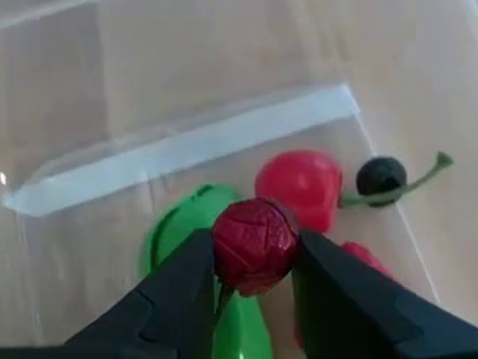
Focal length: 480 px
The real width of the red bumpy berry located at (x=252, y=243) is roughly 1.7cm.
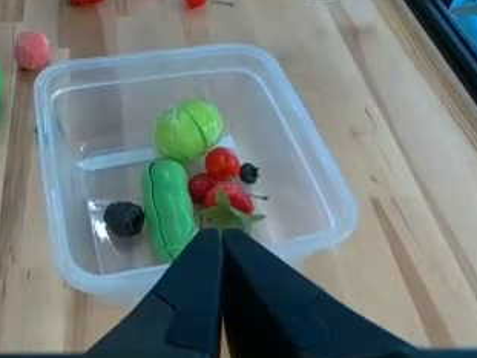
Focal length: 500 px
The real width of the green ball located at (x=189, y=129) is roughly 5.4cm.
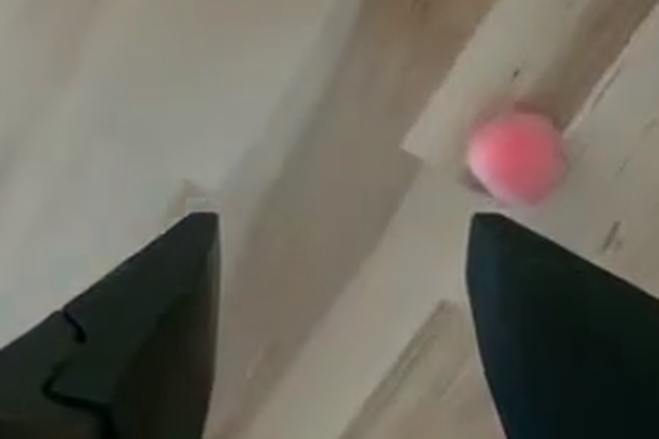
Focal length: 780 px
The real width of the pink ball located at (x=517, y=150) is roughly 3.2cm.
